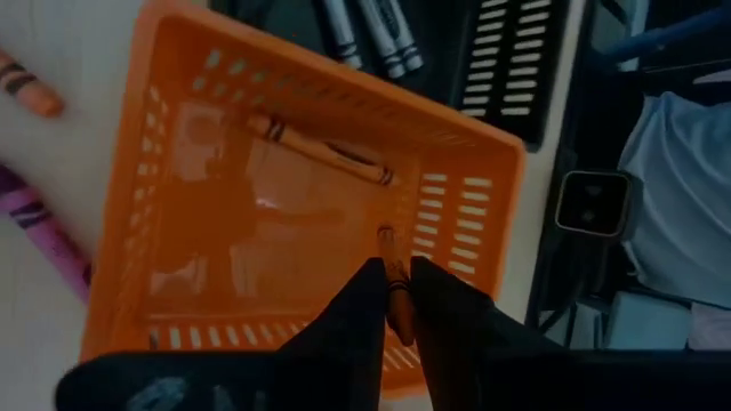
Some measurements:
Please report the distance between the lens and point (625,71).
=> 32.5 centimetres
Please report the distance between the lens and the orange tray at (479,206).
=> 17.9 centimetres
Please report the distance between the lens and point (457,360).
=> 6.7 centimetres
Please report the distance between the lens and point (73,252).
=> 12.5 centimetres
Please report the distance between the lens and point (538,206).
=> 28.4 centimetres
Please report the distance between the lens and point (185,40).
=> 9.9 centimetres
